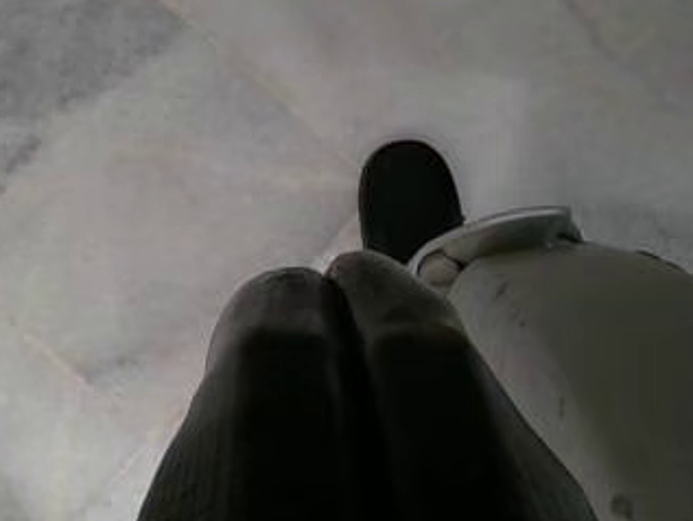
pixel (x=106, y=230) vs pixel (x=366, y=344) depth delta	0.56 m
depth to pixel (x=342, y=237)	0.64 m
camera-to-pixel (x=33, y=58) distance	0.62 m
